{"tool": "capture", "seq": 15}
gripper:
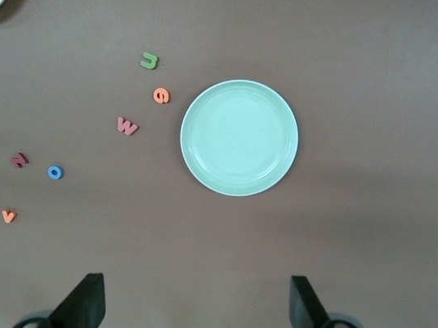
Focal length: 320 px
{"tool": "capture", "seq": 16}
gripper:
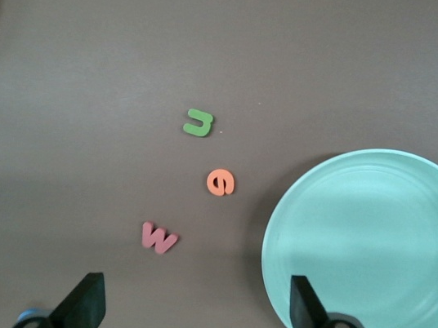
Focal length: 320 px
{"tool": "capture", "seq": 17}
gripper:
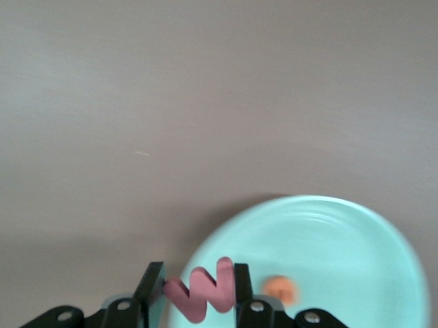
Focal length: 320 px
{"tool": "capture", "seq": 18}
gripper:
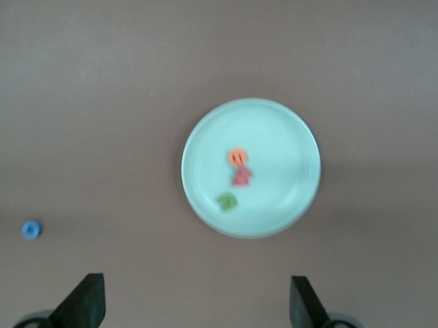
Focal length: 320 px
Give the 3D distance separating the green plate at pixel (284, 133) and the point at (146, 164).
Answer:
It's about 20.7 centimeters.
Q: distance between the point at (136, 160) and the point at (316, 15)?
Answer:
Roughly 32.7 centimeters in a straight line.
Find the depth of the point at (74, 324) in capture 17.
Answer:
I'd say 10.6 centimeters.
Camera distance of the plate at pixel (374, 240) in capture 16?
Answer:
29.7 centimeters from the camera.
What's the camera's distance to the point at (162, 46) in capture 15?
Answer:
Close to 53.0 centimeters.
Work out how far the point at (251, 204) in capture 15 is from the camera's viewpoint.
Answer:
I'd estimate 58.5 centimeters.
